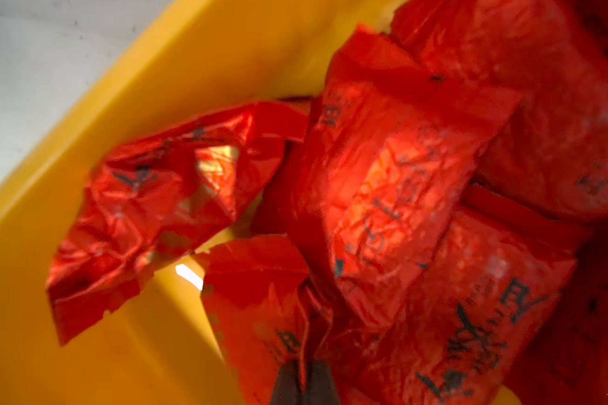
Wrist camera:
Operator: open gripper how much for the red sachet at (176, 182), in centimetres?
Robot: 3.2cm
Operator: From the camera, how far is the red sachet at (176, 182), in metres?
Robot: 0.082m
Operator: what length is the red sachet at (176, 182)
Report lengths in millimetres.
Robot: 76mm
